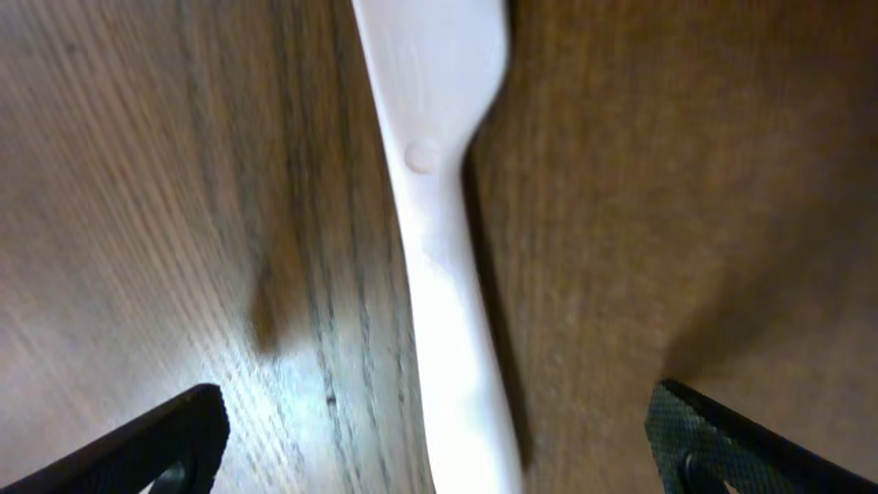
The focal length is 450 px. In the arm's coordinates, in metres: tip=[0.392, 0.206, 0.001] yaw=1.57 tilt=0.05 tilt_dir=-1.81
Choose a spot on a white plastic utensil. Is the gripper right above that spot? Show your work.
White plastic utensil: at (446, 275)
Where the gripper would land: (438, 382)
Error right in the picture ~ 0.001 m
Error up in the picture ~ 0.027 m
Picture right, in the arm's axes = (cos(yaw), sin(yaw)) = (cos(1.57), sin(1.57)) = (0.001, 1.000)
Picture up, in the arm's axes = (-sin(yaw), cos(yaw)) = (-1.000, 0.001)
Move = error right * picture right + error up * picture up = 0.001 * (0.001, 1.000) + 0.027 * (-1.000, 0.001) = (-0.027, 0.001) m
New position = tip + move = (0.392, 0.206) + (-0.027, 0.001) = (0.365, 0.207) m
Distance to move = sqrt((-0.027)**2 + 0.001**2) = 0.027 m
Lined up (within 0.02 m)? 0.027 >= 0.02, so no
